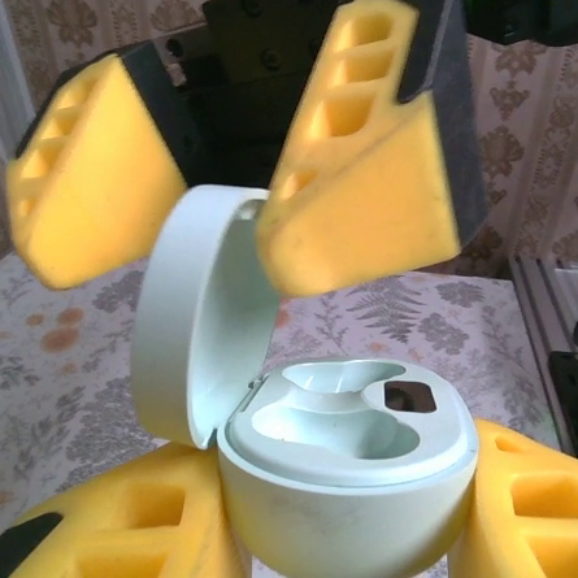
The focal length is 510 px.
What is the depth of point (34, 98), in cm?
70.9
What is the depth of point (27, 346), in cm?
55.3
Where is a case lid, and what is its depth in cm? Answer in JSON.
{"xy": [192, 324], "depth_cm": 6.6}
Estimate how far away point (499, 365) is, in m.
0.554
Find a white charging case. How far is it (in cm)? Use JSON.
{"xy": [360, 500], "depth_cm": 5.9}
